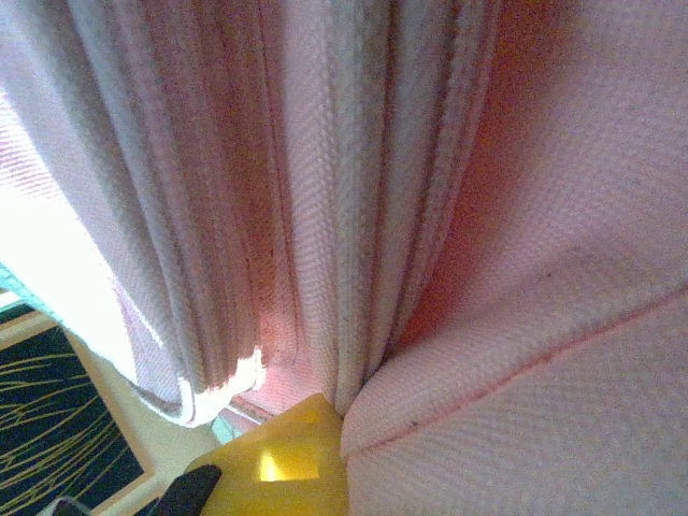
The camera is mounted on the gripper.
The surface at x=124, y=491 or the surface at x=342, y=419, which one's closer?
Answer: surface at x=342, y=419
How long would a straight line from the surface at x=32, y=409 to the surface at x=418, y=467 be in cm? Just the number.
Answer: 83.1
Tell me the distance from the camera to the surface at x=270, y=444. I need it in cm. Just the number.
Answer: 7.1
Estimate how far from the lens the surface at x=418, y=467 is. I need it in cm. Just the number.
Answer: 6.1
